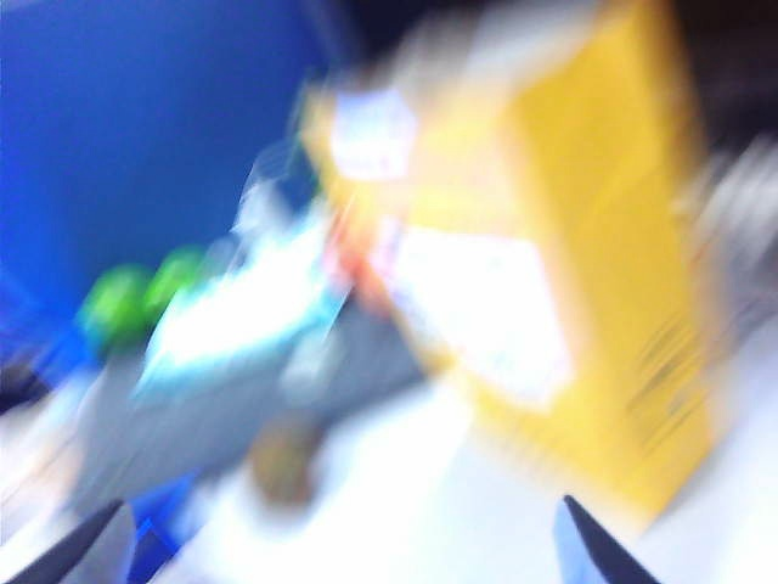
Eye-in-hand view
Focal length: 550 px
[request] am I lined up on the bag located at x=584, y=268 to within 2 inches
Yes or no?
[reply] No
[request] How far must the jaws travel forward to reach the level of the kiwifruit located at x=285, y=461?
[reply] 8.6 inches
[request] What is the projected distance from the fingertips to the bag located at x=584, y=268 along the approach direction?
[reply] 5.5 inches
[request] Which way is the kiwifruit located at x=285, y=461 from the fingertips, left or right, and how far?
[reply] 3.0 inches to the left
